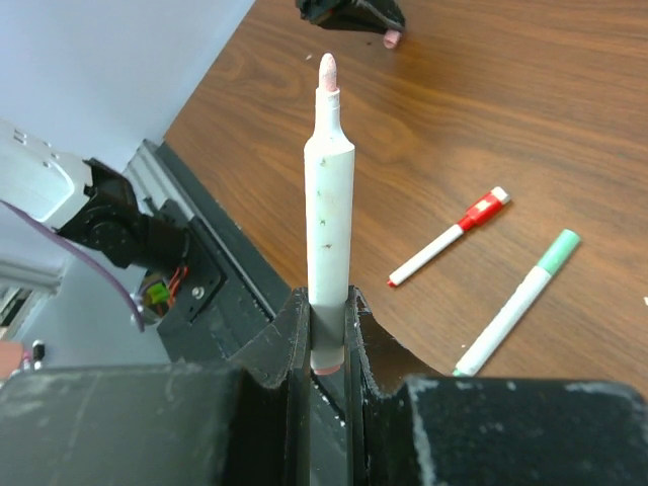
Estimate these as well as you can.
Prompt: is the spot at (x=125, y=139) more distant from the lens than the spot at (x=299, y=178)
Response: Yep.

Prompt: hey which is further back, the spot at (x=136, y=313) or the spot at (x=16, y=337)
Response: The spot at (x=16, y=337).

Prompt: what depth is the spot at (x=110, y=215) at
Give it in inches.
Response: Approximately 15.5 inches.

